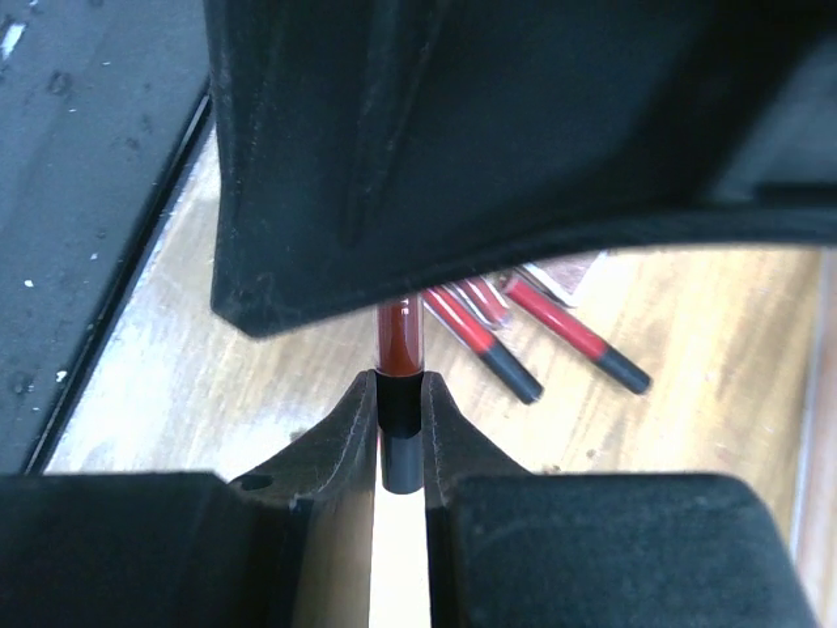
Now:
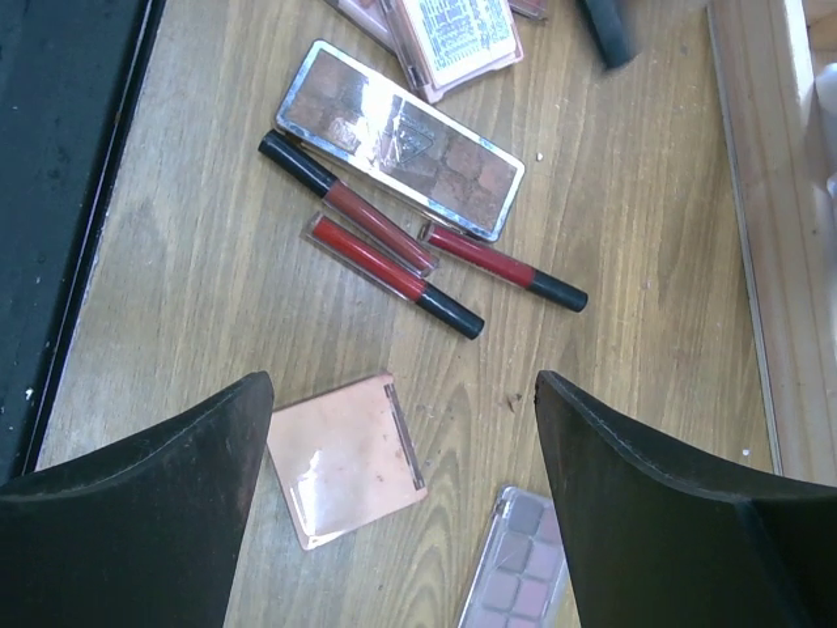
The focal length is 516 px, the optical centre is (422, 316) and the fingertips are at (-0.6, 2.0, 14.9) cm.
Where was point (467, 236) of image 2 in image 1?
[546, 295]
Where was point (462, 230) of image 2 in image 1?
[542, 288]
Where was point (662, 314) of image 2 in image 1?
[718, 409]
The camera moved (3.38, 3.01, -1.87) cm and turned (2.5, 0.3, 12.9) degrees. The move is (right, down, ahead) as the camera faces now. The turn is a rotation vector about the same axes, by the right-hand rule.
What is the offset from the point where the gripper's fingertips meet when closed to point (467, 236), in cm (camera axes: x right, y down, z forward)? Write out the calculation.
Match in image 1: (546, 295)
Lens distortion: small
Corrected for the turn = (546, 295) rotated by (-2.5, -0.3, -12.9) degrees = (538, 291)
Disparity in x = 538 − 467 = 71 px
Pixels from centre = 538 − 422 = 116 px
Depth = (focal length × move right − pixels from centre × move ahead) / disparity = (516 × 3.38 − 116 × (-1.87)) / 71 = (1744.08 − (-216.92)) / 71 = 1961 / 71 = 27.6 cm
Right of the camera = (x − centre x) × depth / focal length = (467 − 422) × 27.6 / 516 = 2.4 cm
Down from the camera = (y − centre y) × depth / focal length = (236 − 316) × 27.6 / 516 = -4.3 cm
Offset = (right, down, depth) − fingertips = (2.4, -4.3, 27.6) − (-0.6, 2.0, 14.9) = (3.0, -6.3, 12.7) cm
Between the fingers? no
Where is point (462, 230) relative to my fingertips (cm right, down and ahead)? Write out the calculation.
Match in image 1: (542, 288)
Lens distortion: small
Corrected for the turn = (542, 288) rotated by (-2.5, -0.3, -12.9) degrees = (532, 285)
Disparity in x = 532 − 462 = 70 px
Pixels from centre = 532 − 422 = 110 px
Depth = (focal length × move right − pixels from centre × move ahead) / disparity = (516 × 3.38 − 110 × (-1.87)) / 70 = (1744.08 − (-205.7)) / 70 = 1949.78 / 70 = 27.9 cm
Right of the camera = (x − centre x) × depth / focal length = (462 − 422) × 27.9 / 516 = 2.2 cm
Down from the camera = (y − centre y) × depth / focal length = (230 − 316) × 27.9 / 516 = -4.7 cm
Offset = (right, down, depth) − fingertips = (2.2, -4.7, 27.9) − (-0.6, 2.0, 14.9) = (2.8, -6.7, 13.0) cm
Between the fingers? no
